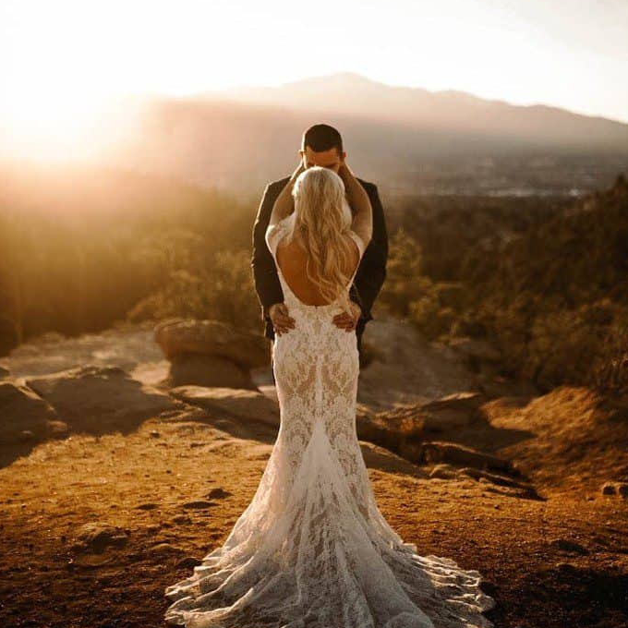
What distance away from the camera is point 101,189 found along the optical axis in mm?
64771

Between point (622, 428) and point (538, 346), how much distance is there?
412 inches

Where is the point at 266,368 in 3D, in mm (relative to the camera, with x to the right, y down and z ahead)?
(-1206, 1394, 17727)

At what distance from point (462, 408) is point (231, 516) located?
7.92 m

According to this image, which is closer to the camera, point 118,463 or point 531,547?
point 531,547

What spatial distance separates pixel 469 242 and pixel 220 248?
119ft

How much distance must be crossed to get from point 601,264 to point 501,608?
120 ft

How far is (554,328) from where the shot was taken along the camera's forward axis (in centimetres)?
1951

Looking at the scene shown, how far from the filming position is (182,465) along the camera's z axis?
7.21 meters

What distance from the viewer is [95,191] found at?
6336 centimetres

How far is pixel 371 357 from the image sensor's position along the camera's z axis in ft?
69.6

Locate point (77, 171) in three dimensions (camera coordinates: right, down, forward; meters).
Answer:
(-23.92, -14.40, 70.81)

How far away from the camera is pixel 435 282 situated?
53028 millimetres

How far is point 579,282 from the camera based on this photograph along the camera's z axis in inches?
1437

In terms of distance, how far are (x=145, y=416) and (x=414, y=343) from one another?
1596cm

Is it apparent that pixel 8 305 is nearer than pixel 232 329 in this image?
No

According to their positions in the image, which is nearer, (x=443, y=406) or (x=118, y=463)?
(x=118, y=463)

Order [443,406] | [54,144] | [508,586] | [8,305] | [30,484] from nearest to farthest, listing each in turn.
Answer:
[508,586] → [30,484] → [443,406] → [8,305] → [54,144]

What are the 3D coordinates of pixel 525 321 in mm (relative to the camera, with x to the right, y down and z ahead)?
(7803, 290, 25728)

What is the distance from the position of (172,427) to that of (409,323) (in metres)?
20.5

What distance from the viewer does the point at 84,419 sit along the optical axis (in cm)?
903

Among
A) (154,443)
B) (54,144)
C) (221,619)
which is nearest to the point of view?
(221,619)

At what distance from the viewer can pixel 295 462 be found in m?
3.86
